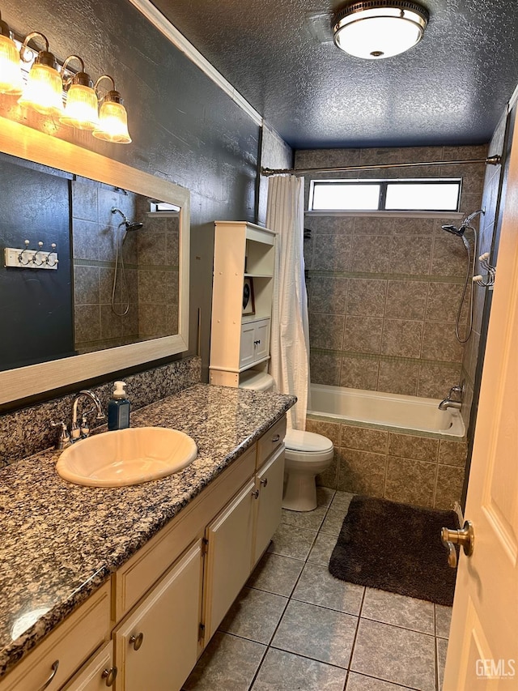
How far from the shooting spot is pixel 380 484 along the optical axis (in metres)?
3.06

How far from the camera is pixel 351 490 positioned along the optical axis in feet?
10.3

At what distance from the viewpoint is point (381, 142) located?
3580mm

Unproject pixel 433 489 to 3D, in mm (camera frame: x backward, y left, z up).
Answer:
(-2939, -1123, -928)

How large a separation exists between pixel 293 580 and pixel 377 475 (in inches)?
42.6

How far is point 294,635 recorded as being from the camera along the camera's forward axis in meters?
1.89

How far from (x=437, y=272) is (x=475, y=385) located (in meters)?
1.31

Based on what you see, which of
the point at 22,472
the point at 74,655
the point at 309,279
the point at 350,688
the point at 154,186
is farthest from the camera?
the point at 309,279

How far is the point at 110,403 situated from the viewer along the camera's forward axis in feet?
5.50

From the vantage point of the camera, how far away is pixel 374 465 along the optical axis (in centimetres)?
307

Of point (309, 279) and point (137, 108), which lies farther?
point (309, 279)

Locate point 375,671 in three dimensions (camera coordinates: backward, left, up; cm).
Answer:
(-173, -44, -124)

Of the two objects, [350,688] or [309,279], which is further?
[309,279]

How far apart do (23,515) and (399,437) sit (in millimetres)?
2397

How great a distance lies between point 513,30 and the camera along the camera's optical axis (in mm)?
1907

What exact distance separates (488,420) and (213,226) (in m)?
1.98

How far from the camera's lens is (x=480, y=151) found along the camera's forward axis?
347 centimetres

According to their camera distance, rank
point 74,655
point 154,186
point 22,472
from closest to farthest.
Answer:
point 74,655 < point 22,472 < point 154,186

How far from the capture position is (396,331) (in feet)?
12.6

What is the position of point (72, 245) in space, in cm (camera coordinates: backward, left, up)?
(-158, 65, 34)

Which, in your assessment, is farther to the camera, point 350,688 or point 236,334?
point 236,334

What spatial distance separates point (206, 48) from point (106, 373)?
1625 millimetres

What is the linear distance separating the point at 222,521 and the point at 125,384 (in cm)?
62
